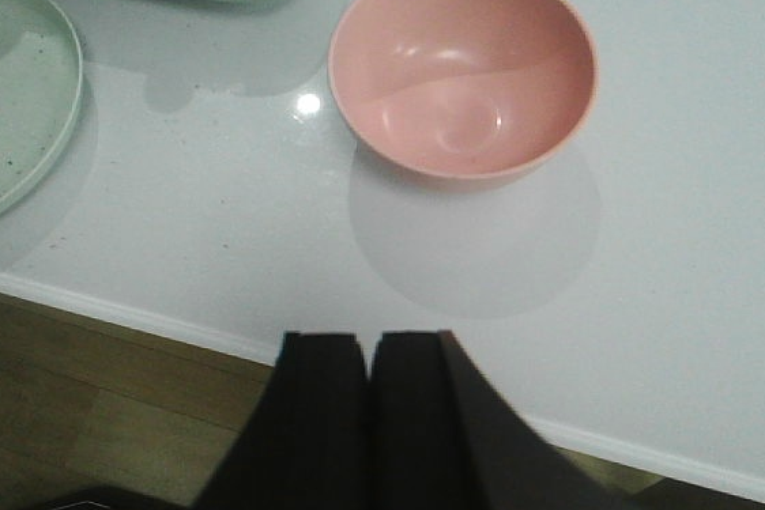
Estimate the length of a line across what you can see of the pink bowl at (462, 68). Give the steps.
Actual span ≈ 13.1 cm
Edge pixels: (328, 66), (595, 73)
Span in pixels = √((595 − 328)² + (73 − 66)²) = 267 px
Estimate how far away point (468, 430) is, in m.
0.081
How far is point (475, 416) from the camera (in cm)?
8.4
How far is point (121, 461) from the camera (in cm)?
106.2
